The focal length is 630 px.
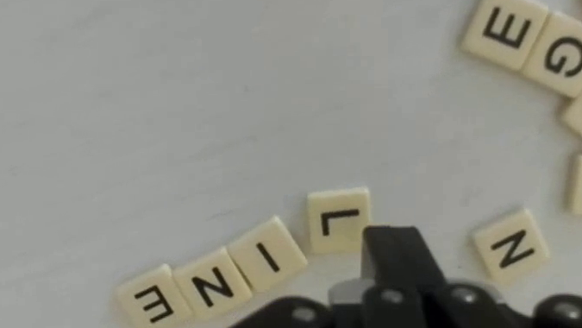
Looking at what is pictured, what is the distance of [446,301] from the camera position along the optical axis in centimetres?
12.5

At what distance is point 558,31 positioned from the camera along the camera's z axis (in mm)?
175

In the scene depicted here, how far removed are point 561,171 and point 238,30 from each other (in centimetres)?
10.4

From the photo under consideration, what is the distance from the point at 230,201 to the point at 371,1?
69 millimetres

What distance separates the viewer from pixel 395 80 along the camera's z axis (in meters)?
0.18

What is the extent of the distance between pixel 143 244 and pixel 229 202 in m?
0.03

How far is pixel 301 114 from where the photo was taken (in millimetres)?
182

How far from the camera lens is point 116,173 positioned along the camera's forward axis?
0.18 metres

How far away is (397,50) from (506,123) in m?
0.04

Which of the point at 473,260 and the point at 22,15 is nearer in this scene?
the point at 22,15

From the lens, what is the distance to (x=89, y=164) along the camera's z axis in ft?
0.60

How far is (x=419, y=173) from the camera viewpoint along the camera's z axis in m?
0.19

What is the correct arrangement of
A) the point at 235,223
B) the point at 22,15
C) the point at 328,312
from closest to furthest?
the point at 328,312
the point at 22,15
the point at 235,223

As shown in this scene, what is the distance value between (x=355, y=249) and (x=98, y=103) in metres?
0.09

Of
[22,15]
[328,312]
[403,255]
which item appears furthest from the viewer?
[22,15]

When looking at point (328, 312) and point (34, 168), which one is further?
point (34, 168)

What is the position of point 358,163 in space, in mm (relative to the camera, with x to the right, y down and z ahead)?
(20, 0, 187)

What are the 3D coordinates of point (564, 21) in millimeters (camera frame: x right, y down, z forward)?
(74, -39, 175)

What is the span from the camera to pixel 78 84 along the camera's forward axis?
176 mm

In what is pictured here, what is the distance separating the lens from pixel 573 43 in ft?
0.58

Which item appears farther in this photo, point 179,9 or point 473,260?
point 473,260

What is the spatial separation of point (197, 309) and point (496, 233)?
95 millimetres

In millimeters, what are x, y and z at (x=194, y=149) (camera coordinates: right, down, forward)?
(-28, -4, 183)
